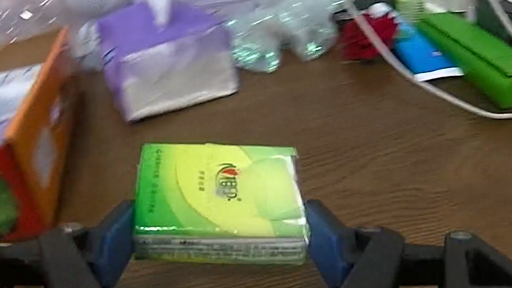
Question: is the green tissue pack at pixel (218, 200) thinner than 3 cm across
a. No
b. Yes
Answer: a

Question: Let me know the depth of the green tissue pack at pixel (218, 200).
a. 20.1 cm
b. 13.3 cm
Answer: b

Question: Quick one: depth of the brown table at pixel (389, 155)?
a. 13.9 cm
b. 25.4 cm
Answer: b

